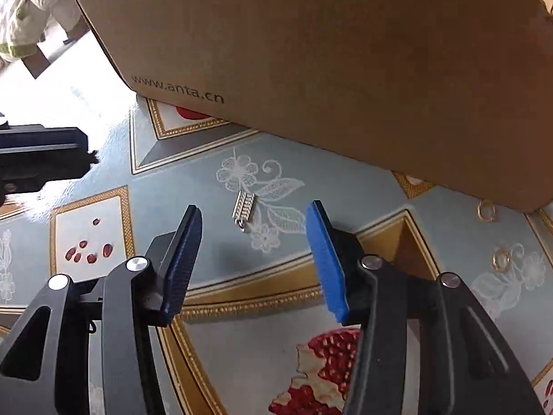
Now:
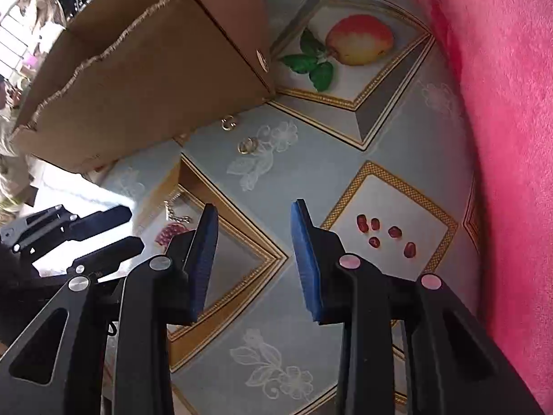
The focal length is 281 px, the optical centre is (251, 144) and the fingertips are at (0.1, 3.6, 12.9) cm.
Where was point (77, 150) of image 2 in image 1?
[181, 66]
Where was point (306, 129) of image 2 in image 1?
[550, 275]
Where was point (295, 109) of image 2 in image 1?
[547, 244]
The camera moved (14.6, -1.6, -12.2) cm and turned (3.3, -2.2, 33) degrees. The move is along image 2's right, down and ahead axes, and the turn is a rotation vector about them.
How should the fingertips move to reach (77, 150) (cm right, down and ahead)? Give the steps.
Match in image 1: (181, 66)
Lens distortion: too large to triangulate
Depth: about 26.2 cm
Right of the camera: about -18.9 cm
Down from the camera: about 0.6 cm
Offset = (right, down, depth) - fingertips = (-18.9, 0.6, 26.2) - (0.1, 3.6, 12.9) = (-19.0, -3.0, 13.3) cm
Would the fingertips close on that exact spot? no
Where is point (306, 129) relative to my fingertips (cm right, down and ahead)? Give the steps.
Match in image 1: (550, 275)
Lens distortion: too large to triangulate
Depth: about 18.6 cm
Right of the camera = (x - centre x) * depth / focal length = (306 - 251) * 18.6 / 281 = 3.6 cm
Down from the camera = (y - centre y) * depth / focal length = (129 - 144) * 18.6 / 281 = -1.0 cm
Offset = (right, down, depth) - fingertips = (3.6, -1.0, 18.6) - (0.1, 3.6, 12.9) = (3.5, -4.6, 5.7) cm
Would the fingertips close on that exact spot? no
